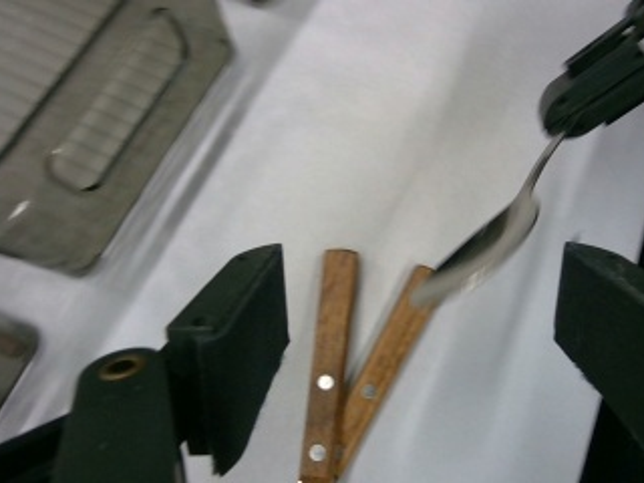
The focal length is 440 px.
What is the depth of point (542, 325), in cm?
20.9
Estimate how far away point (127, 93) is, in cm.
18.3
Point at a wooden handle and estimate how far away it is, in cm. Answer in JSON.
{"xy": [318, 459], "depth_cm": 17.0}
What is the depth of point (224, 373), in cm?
7.1
